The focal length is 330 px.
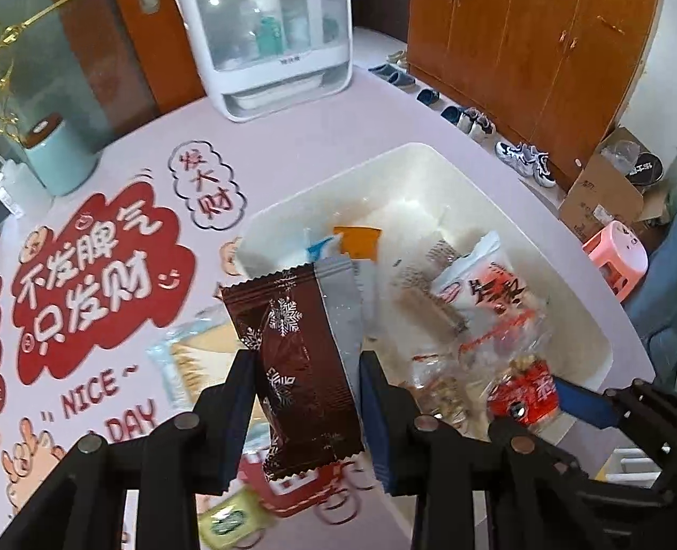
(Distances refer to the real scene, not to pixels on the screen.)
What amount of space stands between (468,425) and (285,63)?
0.53 meters

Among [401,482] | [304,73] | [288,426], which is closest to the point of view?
[401,482]

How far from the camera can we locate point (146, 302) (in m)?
0.34

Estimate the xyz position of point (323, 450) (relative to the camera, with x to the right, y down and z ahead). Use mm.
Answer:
(-4, 65, 110)

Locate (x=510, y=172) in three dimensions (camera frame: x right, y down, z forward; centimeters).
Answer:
(27.6, -15.9, 45.2)

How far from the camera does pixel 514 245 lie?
11.88 inches

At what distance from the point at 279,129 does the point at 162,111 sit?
0.961 ft

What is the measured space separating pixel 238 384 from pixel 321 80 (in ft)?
1.85

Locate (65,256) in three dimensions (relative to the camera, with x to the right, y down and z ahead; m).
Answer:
(-0.411, -0.030, 0.371)

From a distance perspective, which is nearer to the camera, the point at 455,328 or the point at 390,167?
the point at 455,328

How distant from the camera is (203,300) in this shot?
34.3cm

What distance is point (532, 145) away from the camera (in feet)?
4.95

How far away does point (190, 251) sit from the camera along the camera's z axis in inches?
14.77

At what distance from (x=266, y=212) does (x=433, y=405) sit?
23.1cm

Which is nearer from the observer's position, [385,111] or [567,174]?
[385,111]

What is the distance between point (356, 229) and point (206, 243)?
7.21 inches

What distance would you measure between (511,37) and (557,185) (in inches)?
32.53

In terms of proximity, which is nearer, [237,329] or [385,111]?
[237,329]

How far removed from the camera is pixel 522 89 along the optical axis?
4.431 ft

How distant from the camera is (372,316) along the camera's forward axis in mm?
319

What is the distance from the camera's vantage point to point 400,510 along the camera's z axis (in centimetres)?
24.3

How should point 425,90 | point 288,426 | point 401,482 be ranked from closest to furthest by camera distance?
point 401,482, point 288,426, point 425,90

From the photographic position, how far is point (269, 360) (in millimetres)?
116
